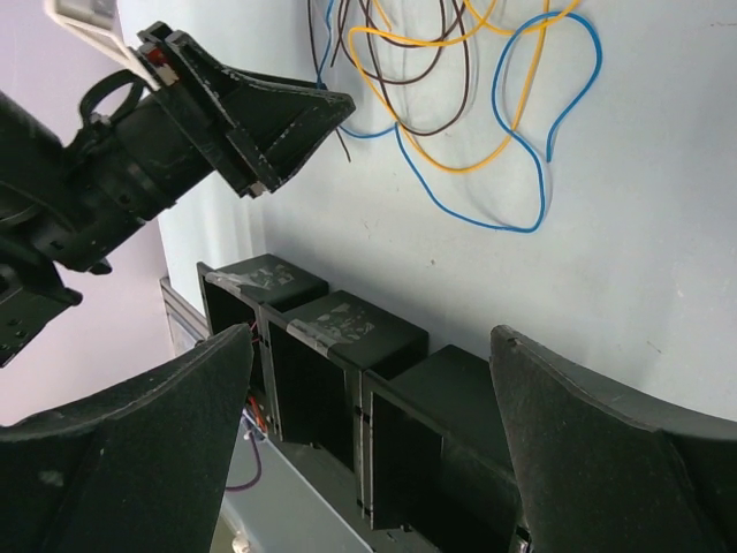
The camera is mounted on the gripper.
Where along the depth axis is the spot at column 418, row 216, counting from the camera, in cm?

31.3 centimeters

Tell me how far into the scene the spot at column 527, row 149 sits, measured from the camera. Answer in cm.

24.1 centimeters

How much distance separates the camera from the spot at column 518, row 111, in cm?

23.8 centimeters

What is the depth value of the spot at column 537, row 275, in cm?

26.0 centimeters

the spot at column 538, row 360 further than 15 centimeters from cam
Return a boolean.

false

From this vantage point, how far off is the spot at column 582, row 219, in cm?

23.1 centimeters

How much distance separates the camera from the spot at column 105, row 362, in cm?

81.7 centimeters

